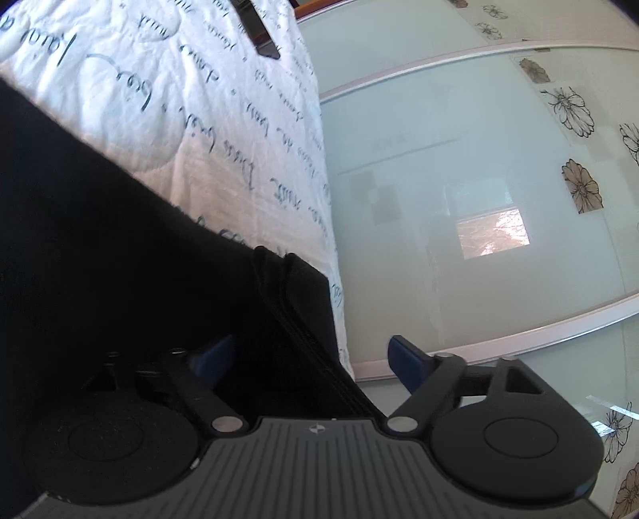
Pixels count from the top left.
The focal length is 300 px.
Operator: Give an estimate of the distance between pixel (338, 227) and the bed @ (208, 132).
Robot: The distance is about 50.9 centimeters.
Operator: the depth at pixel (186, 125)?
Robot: About 15.6 centimeters.
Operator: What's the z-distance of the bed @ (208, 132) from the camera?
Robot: Close to 17.2 centimeters.
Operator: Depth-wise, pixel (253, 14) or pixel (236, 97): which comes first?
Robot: Pretty sure it's pixel (236, 97).
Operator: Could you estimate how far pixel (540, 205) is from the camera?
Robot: The depth is 47.0 centimeters.
